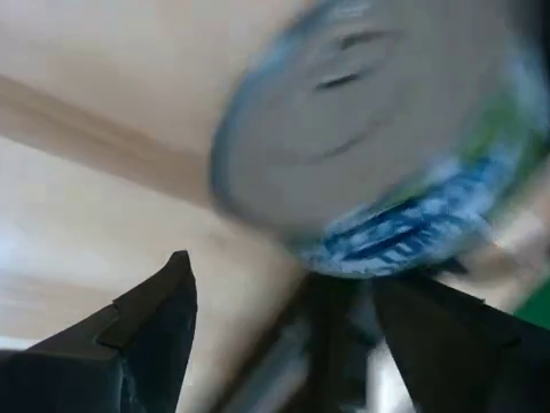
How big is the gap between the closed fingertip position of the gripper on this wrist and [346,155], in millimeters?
66

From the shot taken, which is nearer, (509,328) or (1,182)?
(509,328)

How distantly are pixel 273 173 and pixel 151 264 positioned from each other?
0.067 metres

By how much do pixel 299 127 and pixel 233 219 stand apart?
0.050m

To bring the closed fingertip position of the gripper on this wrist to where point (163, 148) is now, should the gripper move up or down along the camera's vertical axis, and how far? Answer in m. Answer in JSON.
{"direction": "up", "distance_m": 0.041}

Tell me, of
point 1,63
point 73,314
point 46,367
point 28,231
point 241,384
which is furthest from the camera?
point 241,384

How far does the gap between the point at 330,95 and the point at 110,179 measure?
9.0cm

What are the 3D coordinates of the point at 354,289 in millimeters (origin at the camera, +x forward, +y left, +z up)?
(188, -40, -42)

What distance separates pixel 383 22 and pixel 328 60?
0.079ft

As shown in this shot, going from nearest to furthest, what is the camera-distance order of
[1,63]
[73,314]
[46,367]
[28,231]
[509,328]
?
[46,367]
[509,328]
[1,63]
[28,231]
[73,314]

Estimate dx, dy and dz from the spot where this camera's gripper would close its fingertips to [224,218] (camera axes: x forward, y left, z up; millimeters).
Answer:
(53, 26, 14)

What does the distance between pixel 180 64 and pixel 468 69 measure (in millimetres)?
110

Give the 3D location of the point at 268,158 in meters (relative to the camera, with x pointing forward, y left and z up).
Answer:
(0.152, 0.003, 0.019)

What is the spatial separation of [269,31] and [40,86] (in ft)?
0.254

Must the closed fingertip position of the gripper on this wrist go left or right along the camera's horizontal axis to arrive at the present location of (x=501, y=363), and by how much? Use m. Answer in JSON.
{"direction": "right", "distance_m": 0.032}

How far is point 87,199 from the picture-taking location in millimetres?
136

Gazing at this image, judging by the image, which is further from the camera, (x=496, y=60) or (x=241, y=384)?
(x=241, y=384)

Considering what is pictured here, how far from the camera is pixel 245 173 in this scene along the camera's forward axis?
0.503 feet

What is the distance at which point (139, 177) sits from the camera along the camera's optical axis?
139mm

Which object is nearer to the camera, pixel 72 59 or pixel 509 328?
pixel 509 328

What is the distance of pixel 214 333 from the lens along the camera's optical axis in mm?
200

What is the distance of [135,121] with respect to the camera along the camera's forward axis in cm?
12.8

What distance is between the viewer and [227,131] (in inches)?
5.59

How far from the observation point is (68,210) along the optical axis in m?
0.135

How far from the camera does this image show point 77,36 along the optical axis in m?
0.108

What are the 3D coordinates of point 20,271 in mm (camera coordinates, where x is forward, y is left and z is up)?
(141, 102, -26)

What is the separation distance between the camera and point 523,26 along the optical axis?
0.143 meters
